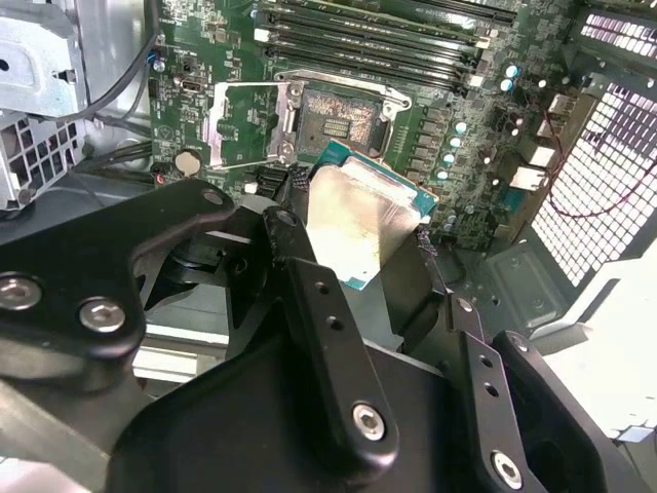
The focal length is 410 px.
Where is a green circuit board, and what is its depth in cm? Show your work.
Pixel: (450, 143)
Opposite edges: (152, 124), (531, 124)
Span in pixels = 531 − 152 = 379 px
Real span ≈ 29.1 cm
Depth = focal length × real span ÷ span in pixels = 410 × 29.1 ÷ 379 = 31.5 cm
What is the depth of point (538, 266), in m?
0.294
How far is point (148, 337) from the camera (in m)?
0.239
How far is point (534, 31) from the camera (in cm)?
27.4
